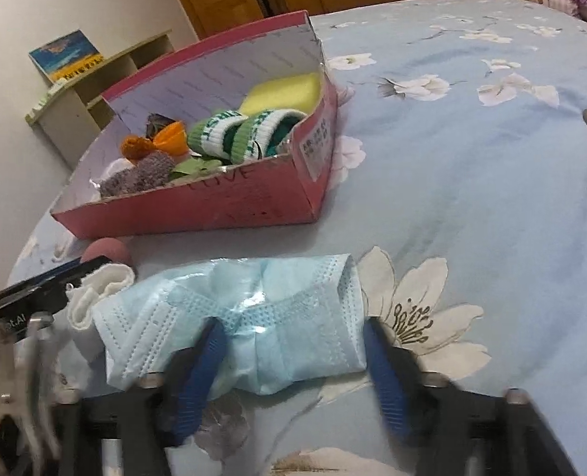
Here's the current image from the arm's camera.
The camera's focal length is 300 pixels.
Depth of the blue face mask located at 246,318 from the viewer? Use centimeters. Roughly 11 cm
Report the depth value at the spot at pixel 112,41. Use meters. Roughly 1.55 m
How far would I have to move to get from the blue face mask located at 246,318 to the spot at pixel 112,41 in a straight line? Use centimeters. Roughly 249 cm
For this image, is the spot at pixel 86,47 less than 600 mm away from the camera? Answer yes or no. No
